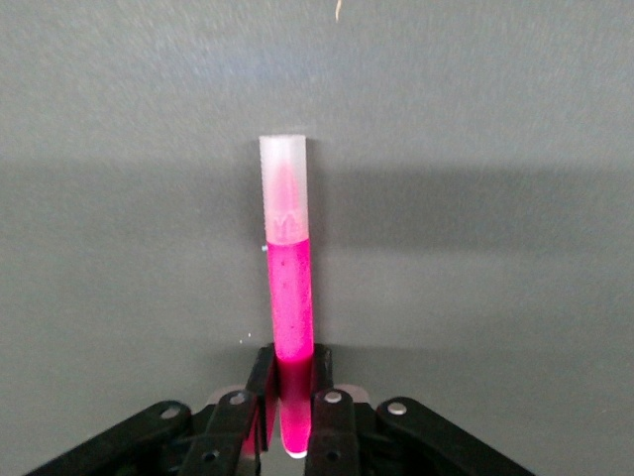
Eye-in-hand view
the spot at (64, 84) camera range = 0.132 m.
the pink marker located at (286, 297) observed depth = 0.130 m.
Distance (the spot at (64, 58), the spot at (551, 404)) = 0.230 m.
